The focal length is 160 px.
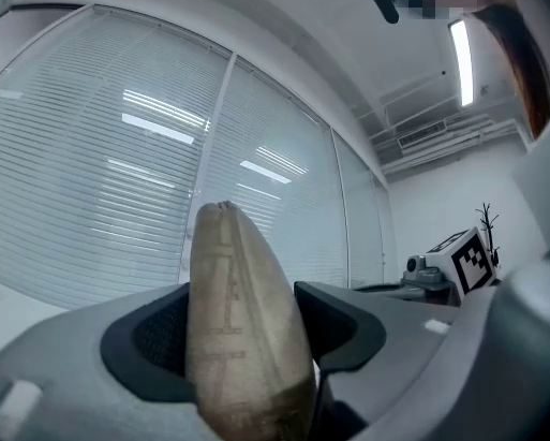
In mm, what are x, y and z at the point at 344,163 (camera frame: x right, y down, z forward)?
(713, -555, 1544)

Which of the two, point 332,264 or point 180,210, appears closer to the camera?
point 180,210

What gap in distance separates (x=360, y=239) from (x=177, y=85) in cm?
172.8

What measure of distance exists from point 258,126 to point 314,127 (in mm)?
725

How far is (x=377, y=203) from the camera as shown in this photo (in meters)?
2.209

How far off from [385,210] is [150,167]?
3.071 metres

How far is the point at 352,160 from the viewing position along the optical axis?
176.0 cm

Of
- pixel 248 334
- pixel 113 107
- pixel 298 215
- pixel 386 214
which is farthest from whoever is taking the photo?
pixel 386 214

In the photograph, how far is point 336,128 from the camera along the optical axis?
5.057 ft

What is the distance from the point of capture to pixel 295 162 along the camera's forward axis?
970 millimetres

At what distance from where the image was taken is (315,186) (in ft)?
3.500

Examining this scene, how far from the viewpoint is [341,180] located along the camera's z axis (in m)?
1.371

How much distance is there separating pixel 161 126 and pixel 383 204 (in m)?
3.003

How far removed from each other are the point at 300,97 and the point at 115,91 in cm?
131.1

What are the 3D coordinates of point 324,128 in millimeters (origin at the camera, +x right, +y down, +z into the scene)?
(510, -891, 1447)

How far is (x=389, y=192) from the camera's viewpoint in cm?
315.0

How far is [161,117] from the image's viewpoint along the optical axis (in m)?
0.452

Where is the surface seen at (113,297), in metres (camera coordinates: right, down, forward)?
(-0.429, 0.229, 0.295)

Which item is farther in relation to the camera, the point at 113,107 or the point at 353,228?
the point at 353,228

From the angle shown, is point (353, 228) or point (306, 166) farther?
point (353, 228)

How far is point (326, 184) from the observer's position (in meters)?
1.180

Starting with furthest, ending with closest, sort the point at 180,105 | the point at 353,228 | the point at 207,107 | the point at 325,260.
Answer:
the point at 353,228 > the point at 325,260 > the point at 207,107 > the point at 180,105

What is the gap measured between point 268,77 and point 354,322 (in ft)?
4.689
